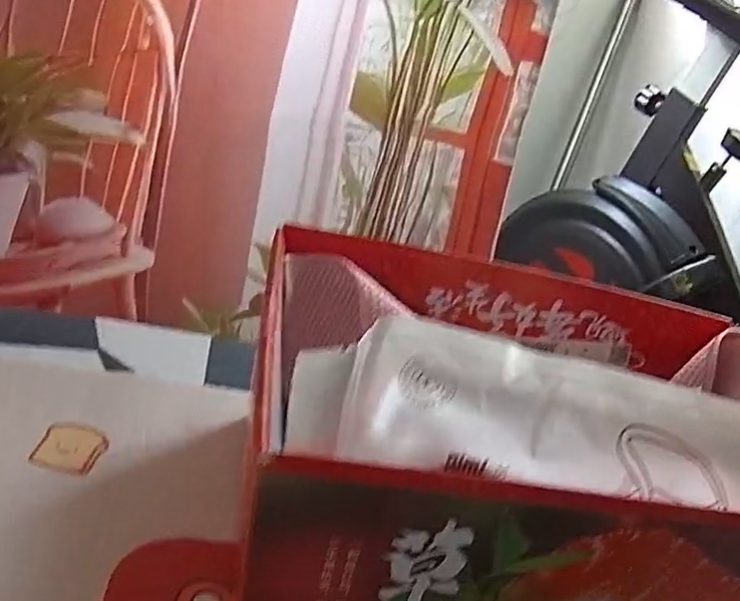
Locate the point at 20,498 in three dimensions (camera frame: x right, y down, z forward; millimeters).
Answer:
(-186, 96, 352)

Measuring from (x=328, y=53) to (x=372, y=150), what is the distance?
0.140m

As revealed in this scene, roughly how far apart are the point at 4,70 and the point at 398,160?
0.479 meters

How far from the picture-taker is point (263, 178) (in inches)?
32.71

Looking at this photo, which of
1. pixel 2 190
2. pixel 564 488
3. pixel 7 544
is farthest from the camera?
pixel 2 190

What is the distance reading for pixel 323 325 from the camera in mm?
407

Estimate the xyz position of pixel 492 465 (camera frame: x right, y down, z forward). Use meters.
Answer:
(0.041, 0.055, 0.242)

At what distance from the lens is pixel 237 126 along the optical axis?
78.6cm

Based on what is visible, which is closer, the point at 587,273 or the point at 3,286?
the point at 3,286

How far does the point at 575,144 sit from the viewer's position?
1.503 meters

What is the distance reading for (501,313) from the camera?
447 millimetres

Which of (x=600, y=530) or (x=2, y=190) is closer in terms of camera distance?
(x=600, y=530)

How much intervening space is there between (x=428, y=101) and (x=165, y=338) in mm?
492

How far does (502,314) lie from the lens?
0.448 metres

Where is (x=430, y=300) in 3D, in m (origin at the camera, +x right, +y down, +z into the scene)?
(0.035, 0.000, 0.441)

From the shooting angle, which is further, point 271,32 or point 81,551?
point 271,32

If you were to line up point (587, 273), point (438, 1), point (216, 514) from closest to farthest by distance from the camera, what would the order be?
point (216, 514), point (438, 1), point (587, 273)

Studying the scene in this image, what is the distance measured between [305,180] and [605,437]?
65.9cm

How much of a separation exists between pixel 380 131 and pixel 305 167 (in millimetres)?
103

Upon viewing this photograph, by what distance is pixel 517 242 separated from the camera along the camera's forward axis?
4.456 feet

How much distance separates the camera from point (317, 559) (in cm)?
23.2

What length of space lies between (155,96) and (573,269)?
0.790 m

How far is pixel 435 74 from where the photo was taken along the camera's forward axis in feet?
2.907
